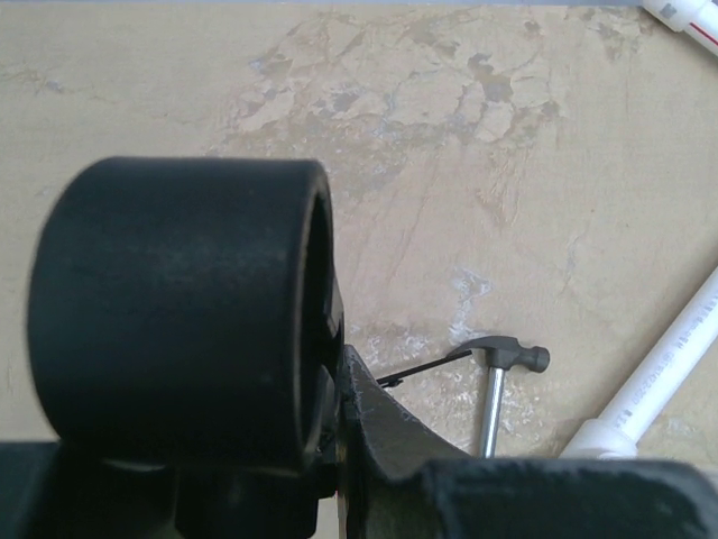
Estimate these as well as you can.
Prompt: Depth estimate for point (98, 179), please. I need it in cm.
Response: 6.3

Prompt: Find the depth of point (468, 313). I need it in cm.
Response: 34.3

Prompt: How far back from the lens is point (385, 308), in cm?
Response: 33.6

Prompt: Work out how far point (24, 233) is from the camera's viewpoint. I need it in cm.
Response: 31.2

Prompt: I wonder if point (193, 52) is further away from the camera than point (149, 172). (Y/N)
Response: Y

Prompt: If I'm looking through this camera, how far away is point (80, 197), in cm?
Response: 6.0

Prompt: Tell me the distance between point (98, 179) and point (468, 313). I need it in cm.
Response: 30.5

